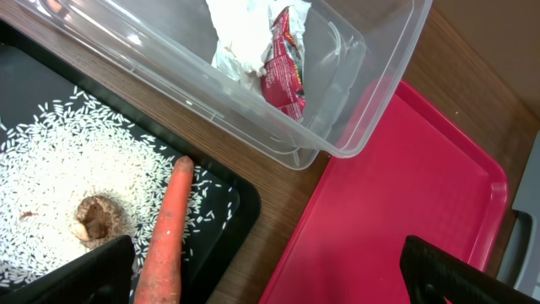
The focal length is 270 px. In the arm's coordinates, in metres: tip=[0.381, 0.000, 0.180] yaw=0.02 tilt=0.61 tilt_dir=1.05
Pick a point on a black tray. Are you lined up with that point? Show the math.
Black tray: at (40, 72)
Spot straight below the gripper: (204, 196)
Gap right in the picture ≈ -0.140 m
Gap up in the picture ≈ 0.108 m
Picture right, in the arm's axes = (cos(yaw), sin(yaw)) = (cos(0.02), sin(0.02)) = (1.000, 0.020)
Picture up, in the arm's axes = (-sin(yaw), cos(yaw)) = (-0.020, 1.000)
Move = gap right × picture right + gap up × picture up = -0.140 × (1.000, 0.020) + 0.108 × (-0.020, 1.000) = (-0.142, 0.105) m
Target = tip + move = (0.381, 0.000) + (-0.142, 0.105) = (0.239, 0.105) m
Length of the move = √((-0.142)² + 0.105²) = 0.177 m
Lined up (within 0.02 m)? 0.177 ≥ 0.02, so no
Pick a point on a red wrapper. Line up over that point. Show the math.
Red wrapper: at (282, 85)
Spot straight below the gripper: (204, 196)
Gap right in the picture ≈ 0.060 m
Gap up in the picture ≈ 0.104 m
Picture right, in the arm's axes = (cos(yaw), sin(yaw)) = (cos(0.02), sin(0.02)) = (1.000, 0.020)
Picture up, in the arm's axes = (-sin(yaw), cos(yaw)) = (-0.020, 1.000)
Move = gap right × picture right + gap up × picture up = 0.060 × (1.000, 0.020) + 0.104 × (-0.020, 1.000) = (0.058, 0.105) m
Target = tip + move = (0.381, 0.000) + (0.058, 0.105) = (0.439, 0.105) m
Length of the move = √(0.058² + 0.105²) = 0.120 m
Lined up to begin with (within 0.02 m)? 0.120 ≥ 0.02, so no
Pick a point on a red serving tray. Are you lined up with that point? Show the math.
Red serving tray: at (420, 187)
Spot straight below the gripper: (204, 196)
Gap right in the picture ≈ 0.286 m
Gap up in the picture ≈ 0.005 m
Picture right, in the arm's axes = (cos(yaw), sin(yaw)) = (cos(0.02), sin(0.02)) = (1.000, 0.020)
Picture up, in the arm's axes = (-sin(yaw), cos(yaw)) = (-0.020, 1.000)
Move = gap right × picture right + gap up × picture up = 0.286 × (1.000, 0.020) + 0.005 × (-0.020, 1.000) = (0.286, 0.011) m
Target = tip + move = (0.381, 0.000) + (0.286, 0.011) = (0.667, 0.011) m
Length of the move = √(0.286² + 0.011²) = 0.286 m
Lined up (within 0.02 m)? 0.286 ≥ 0.02, so no
